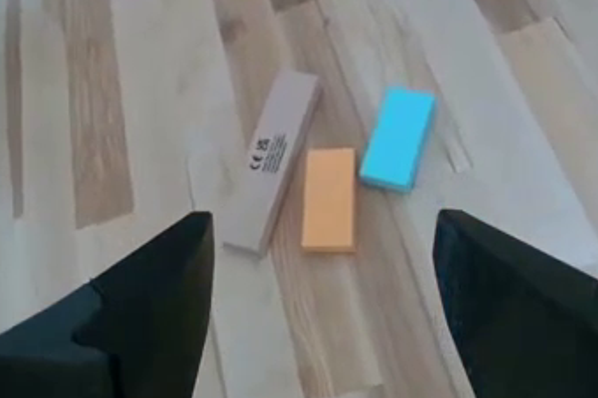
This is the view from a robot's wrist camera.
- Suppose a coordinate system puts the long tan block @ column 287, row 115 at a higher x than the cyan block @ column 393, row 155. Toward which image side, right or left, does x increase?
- Left.
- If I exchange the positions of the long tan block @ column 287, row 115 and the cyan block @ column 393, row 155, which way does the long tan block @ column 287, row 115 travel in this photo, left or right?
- Right.
